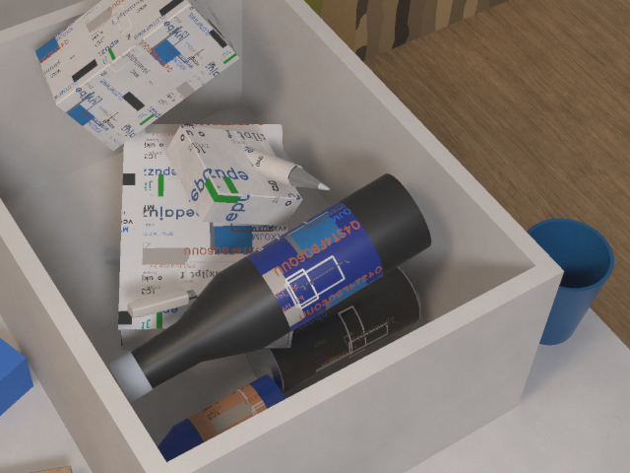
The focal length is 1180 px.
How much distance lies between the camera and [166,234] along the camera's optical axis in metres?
0.867

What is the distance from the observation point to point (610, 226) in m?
2.273

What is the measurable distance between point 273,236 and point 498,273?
0.169 metres

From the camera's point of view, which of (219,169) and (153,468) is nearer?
(153,468)

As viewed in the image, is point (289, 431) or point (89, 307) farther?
point (89, 307)

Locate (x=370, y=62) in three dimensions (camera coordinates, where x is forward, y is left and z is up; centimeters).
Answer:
(253.3, -11.9, 37.2)

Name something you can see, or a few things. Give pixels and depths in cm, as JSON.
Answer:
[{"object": "can", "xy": [342, 331], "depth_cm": 88.1}, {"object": "bottle", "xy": [284, 284], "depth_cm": 78.1}, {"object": "box", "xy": [133, 62], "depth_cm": 85.0}]

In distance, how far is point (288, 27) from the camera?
945 mm

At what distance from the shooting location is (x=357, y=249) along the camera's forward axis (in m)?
0.791

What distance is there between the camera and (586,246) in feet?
3.012

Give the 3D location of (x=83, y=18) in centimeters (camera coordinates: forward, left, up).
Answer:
(87.5, 17.2, 16.2)

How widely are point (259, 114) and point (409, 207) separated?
310mm

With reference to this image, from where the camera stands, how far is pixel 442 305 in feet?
3.000

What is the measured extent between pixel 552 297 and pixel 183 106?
1.346 ft

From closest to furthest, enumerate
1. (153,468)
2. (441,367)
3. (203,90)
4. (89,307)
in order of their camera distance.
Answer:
(153,468) < (441,367) < (89,307) < (203,90)

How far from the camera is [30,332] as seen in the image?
83.5cm

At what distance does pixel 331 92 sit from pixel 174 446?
0.302 metres

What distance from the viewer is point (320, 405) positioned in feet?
2.310
